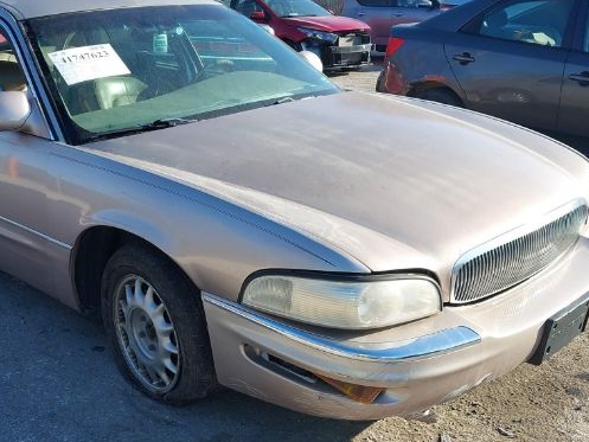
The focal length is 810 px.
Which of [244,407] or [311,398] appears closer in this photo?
[311,398]

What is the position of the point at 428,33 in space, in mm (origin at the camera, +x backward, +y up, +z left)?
(-7368, 1672, -1187)

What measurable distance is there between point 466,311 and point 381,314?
1.20 feet

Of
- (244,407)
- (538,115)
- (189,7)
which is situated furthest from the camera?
(538,115)

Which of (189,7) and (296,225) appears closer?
(296,225)

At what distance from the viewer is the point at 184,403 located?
3333mm

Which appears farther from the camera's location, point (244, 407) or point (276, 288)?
point (244, 407)

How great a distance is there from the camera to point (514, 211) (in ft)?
10.4

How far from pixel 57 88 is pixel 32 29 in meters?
0.41

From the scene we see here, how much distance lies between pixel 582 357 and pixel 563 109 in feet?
9.99

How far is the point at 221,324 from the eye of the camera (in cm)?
292

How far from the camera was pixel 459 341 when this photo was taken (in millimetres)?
2727

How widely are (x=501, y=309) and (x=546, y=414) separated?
2.47 feet

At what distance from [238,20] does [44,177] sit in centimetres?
176

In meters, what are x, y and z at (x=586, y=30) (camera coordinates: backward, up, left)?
(-6.51, 1.48, -2.25)

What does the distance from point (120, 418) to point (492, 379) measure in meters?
1.50

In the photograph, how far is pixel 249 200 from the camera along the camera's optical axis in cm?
296

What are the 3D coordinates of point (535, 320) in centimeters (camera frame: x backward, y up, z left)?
(-298, -36, -86)

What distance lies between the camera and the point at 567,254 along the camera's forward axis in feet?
11.4

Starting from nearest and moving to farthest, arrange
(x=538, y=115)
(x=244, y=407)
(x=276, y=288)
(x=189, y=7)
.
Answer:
1. (x=276, y=288)
2. (x=244, y=407)
3. (x=189, y=7)
4. (x=538, y=115)

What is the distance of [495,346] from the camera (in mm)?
2823

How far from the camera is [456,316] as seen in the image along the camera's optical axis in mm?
2831

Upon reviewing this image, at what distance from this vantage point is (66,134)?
3552mm
